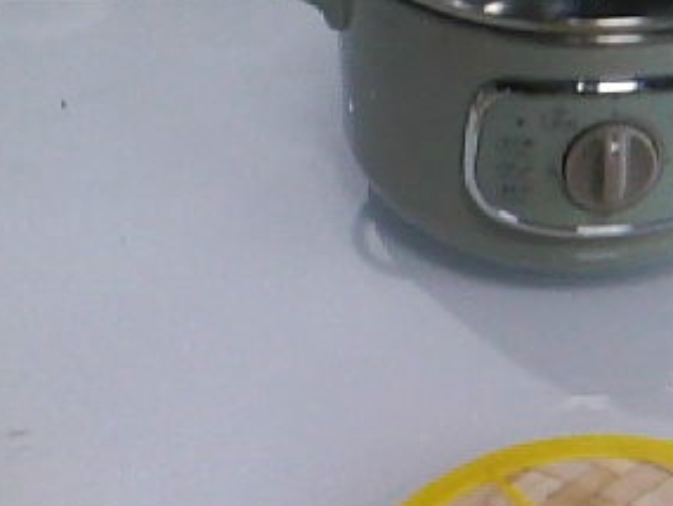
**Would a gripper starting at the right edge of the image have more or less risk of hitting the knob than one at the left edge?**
more

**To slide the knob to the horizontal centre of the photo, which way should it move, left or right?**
left

